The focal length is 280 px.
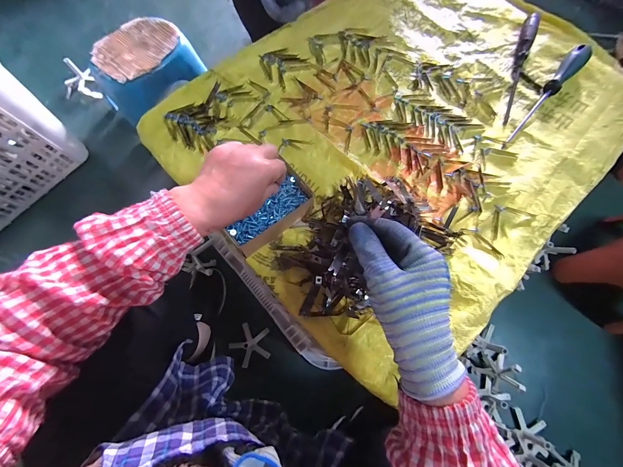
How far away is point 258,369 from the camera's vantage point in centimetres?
73.9

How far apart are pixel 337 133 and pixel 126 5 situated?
1.208 meters

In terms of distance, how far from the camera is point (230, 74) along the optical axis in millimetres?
492

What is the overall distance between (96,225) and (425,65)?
0.570m

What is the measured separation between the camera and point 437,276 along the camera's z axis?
227mm

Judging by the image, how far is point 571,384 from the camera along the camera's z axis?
728 millimetres

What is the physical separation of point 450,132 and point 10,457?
62.8cm

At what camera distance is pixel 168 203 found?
27.7 cm

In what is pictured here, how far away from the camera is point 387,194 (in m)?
0.415

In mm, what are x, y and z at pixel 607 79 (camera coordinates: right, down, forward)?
(527, -274, 504)

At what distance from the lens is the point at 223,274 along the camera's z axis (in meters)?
0.775

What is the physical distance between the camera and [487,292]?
37.4 centimetres

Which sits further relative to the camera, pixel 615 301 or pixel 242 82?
pixel 615 301

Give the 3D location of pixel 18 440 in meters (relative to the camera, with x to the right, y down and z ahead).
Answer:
(-0.220, 0.155, 0.210)

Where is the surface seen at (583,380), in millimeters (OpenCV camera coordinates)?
(698, 377, 724)

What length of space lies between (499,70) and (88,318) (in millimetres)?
712

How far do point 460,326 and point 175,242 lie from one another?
35.7 cm

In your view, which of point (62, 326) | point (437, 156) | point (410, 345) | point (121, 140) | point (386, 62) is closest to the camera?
point (410, 345)

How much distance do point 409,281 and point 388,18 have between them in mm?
565

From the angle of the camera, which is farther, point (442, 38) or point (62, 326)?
point (442, 38)

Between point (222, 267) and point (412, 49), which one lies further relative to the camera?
point (222, 267)

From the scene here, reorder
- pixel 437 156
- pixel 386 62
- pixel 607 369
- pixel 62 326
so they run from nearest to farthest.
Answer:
pixel 62 326, pixel 437 156, pixel 386 62, pixel 607 369

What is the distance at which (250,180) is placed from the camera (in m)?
0.306
